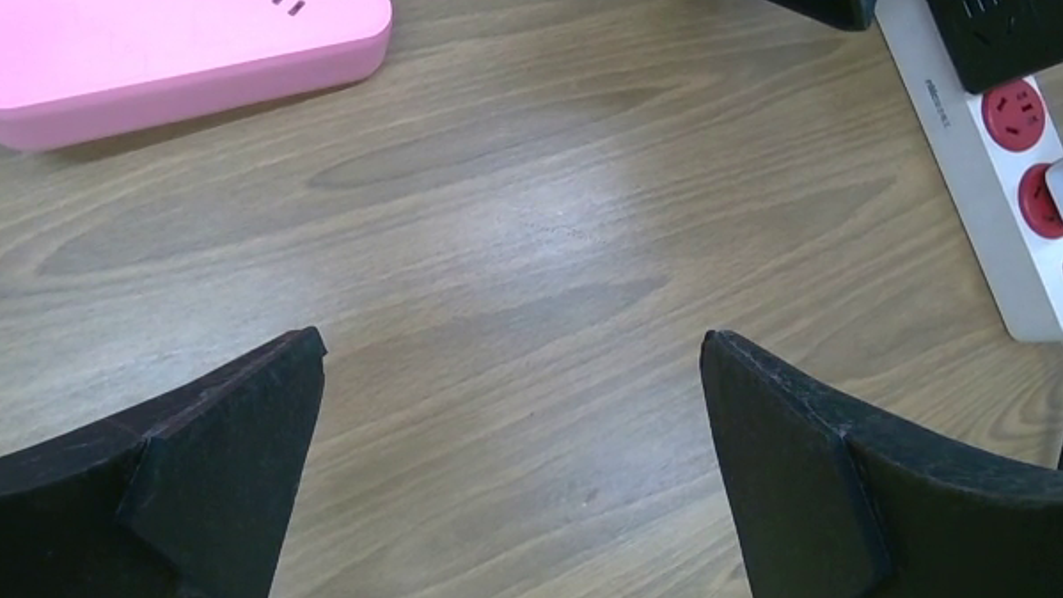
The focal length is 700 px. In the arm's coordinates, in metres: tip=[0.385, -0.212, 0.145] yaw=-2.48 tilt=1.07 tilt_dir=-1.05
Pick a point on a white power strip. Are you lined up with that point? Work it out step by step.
White power strip: at (1044, 284)
Where the gripper would land if lowered vertically: (440, 360)
Gap right in the picture ≈ 0.276 m
Gap up in the picture ≈ 0.034 m
Picture right, in the arm's axes = (cos(yaw), sin(yaw)) = (cos(-2.48), sin(-2.48)) = (-0.789, -0.614)
Picture up, in the arm's axes = (-sin(yaw), cos(yaw)) = (0.614, -0.789)
Move = gap right * picture right + gap up * picture up = 0.276 * (-0.789, -0.614) + 0.034 * (0.614, -0.789) = (-0.197, -0.196) m
New position = tip + move = (0.385, -0.212) + (-0.197, -0.196) = (0.188, -0.408) m
Distance to move = sqrt((-0.197)^2 + (-0.196)^2) = 0.278 m
Lined up (within 0.02 m)? 0.278 >= 0.02, so no
